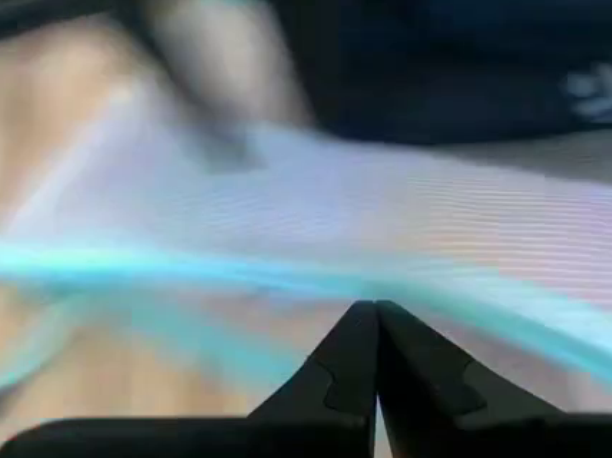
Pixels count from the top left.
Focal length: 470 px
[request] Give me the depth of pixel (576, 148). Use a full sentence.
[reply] The camera sees pixel (576, 148) at a depth of 0.167 metres.
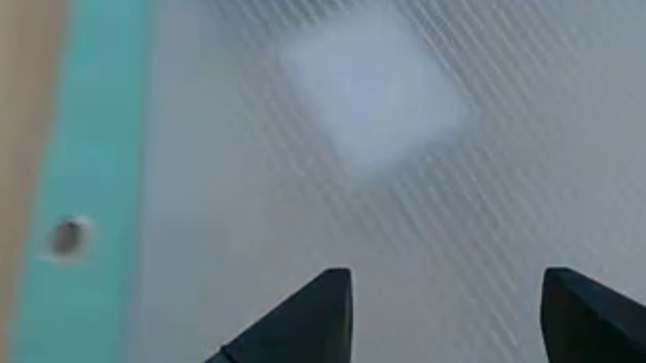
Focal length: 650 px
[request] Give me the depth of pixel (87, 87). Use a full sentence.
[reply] The camera sees pixel (87, 87) at a depth of 0.207 metres.
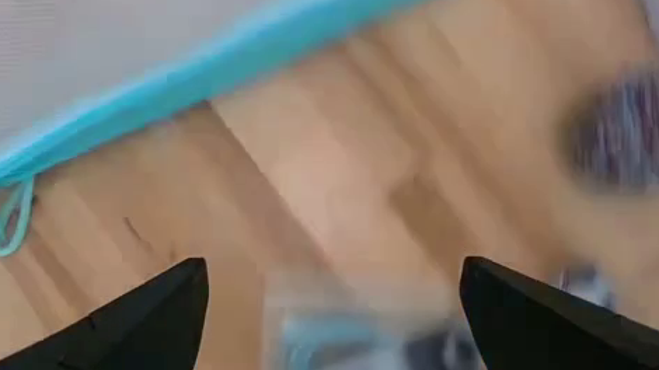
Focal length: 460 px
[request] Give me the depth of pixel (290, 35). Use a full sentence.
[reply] The camera sees pixel (290, 35) at a depth of 0.242 metres.
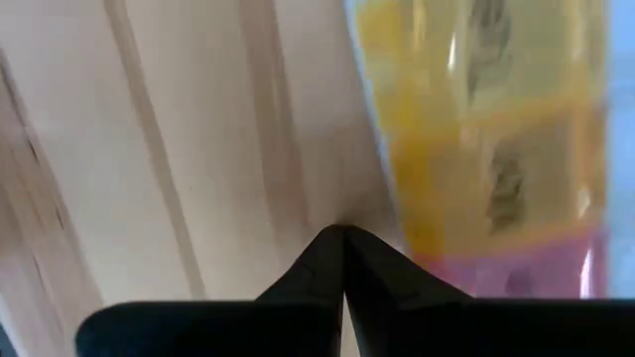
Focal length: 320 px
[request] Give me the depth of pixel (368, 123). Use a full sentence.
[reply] The camera sees pixel (368, 123) at a depth of 0.087 metres.
